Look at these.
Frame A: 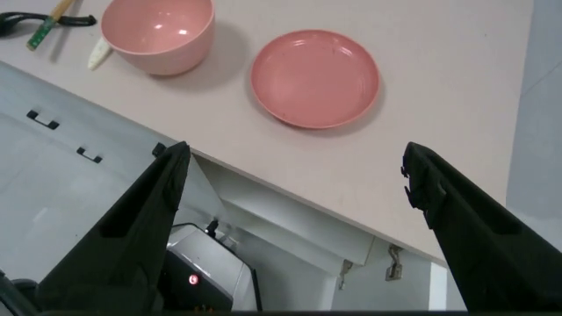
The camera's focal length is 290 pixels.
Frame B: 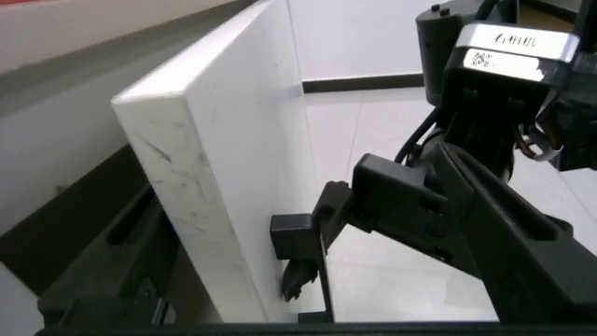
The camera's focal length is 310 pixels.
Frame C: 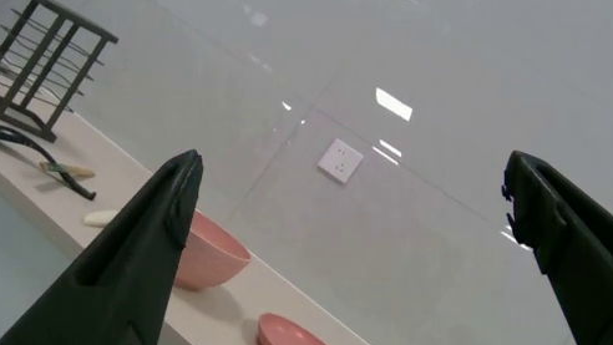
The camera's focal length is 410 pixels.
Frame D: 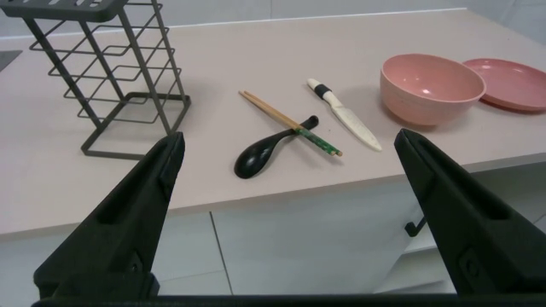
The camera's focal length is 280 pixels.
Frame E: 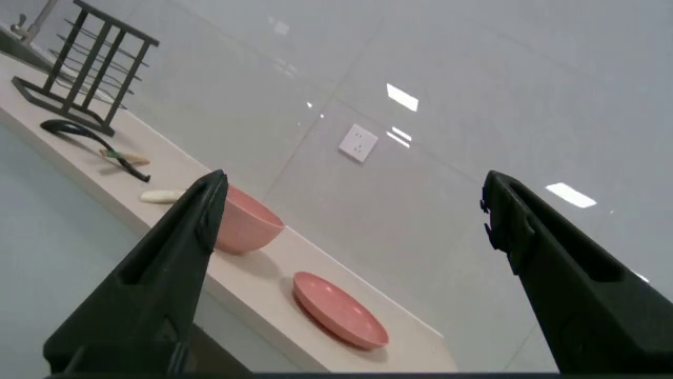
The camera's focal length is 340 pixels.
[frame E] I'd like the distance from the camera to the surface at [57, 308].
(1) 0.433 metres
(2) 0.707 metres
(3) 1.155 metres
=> 1
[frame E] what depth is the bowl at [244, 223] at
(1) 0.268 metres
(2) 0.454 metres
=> 2
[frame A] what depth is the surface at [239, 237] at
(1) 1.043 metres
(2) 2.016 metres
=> 1
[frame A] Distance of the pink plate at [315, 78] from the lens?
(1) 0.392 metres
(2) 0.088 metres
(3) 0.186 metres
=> 1
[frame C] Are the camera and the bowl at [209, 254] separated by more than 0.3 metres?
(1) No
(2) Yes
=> 2
